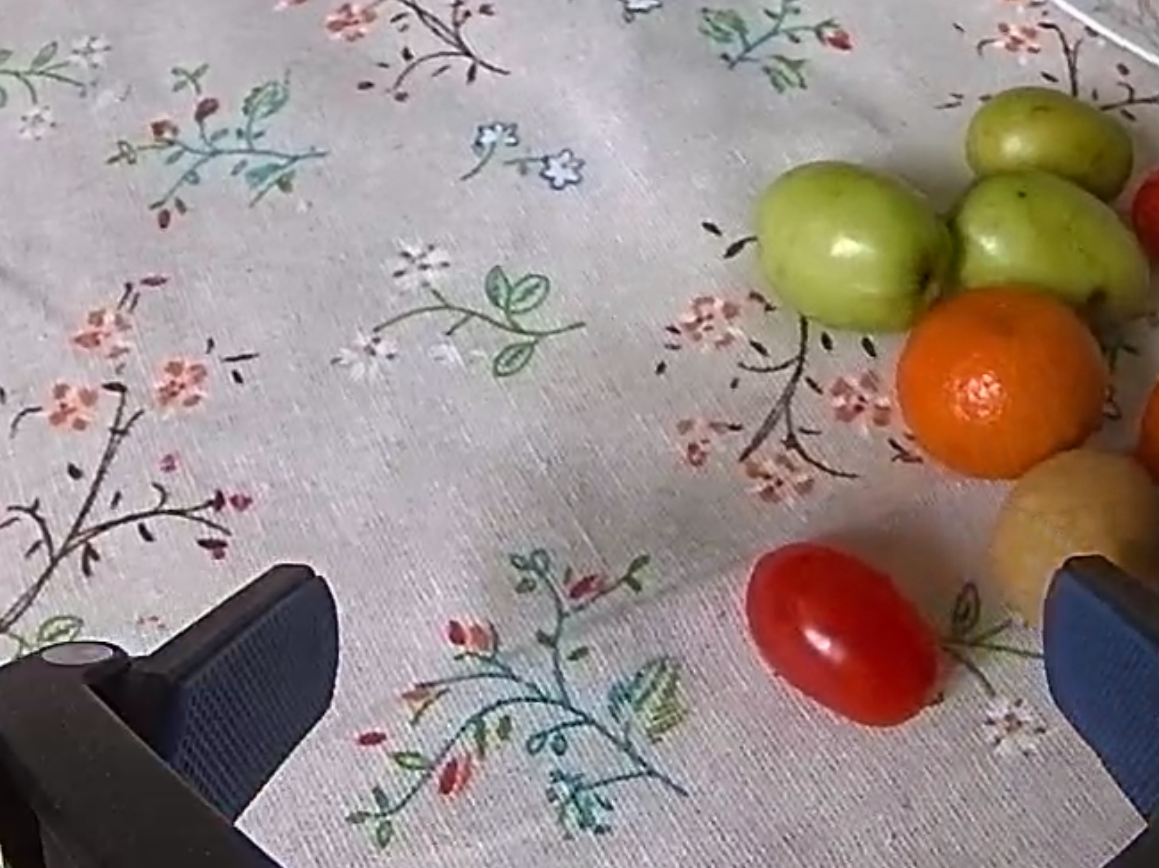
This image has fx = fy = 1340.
Prompt: To get the red cherry tomato at (830, 619) more centred, should the arm rotate the camera a bit right?
Response: yes

Prompt: Would the NumPy slice img[:, :img.shape[1] // 2] include the red cherry tomato at (830, 619)?
Response: no

